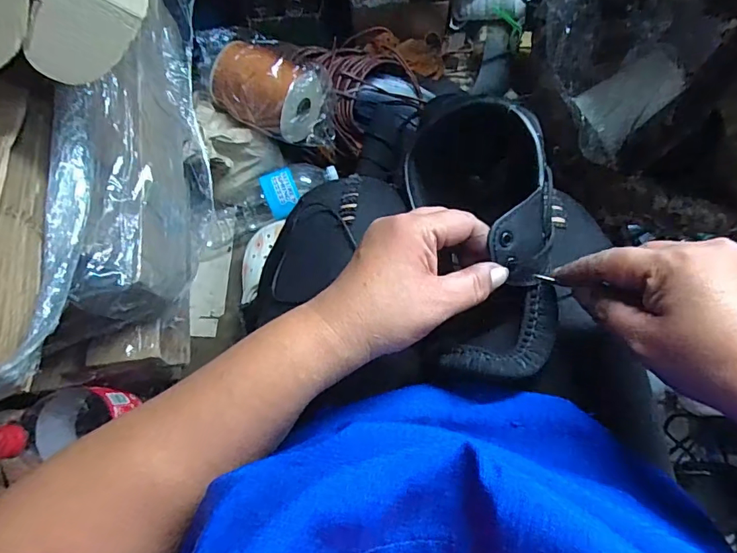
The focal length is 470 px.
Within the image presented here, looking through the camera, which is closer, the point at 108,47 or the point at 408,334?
the point at 408,334

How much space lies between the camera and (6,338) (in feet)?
1.097

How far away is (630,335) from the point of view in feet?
0.814

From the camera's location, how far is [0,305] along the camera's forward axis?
13.19 inches

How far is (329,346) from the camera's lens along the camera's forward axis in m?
0.249

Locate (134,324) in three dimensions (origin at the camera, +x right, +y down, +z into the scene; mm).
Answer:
(-270, 55, 545)

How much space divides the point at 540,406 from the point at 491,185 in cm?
19.8

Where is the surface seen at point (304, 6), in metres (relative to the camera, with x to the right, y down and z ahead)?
(-0.106, -0.447, 0.782)

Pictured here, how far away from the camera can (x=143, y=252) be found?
1.615 feet

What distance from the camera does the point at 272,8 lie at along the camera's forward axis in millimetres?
799

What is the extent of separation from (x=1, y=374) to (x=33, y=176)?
153 millimetres

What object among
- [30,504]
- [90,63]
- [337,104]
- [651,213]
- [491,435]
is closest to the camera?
[30,504]

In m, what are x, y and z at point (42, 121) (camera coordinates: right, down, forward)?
(-0.260, -0.124, 0.377)

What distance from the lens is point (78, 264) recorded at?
369mm

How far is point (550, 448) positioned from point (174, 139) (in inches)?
21.98

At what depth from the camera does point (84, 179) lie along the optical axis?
1.243 feet

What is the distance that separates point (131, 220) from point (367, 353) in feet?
0.912

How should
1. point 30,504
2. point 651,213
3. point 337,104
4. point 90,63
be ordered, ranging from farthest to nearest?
point 337,104 → point 651,213 → point 90,63 → point 30,504

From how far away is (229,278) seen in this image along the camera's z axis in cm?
80.0

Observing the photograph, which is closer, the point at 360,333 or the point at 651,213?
the point at 360,333

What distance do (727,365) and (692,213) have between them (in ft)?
1.142

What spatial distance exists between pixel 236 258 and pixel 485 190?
0.507 m
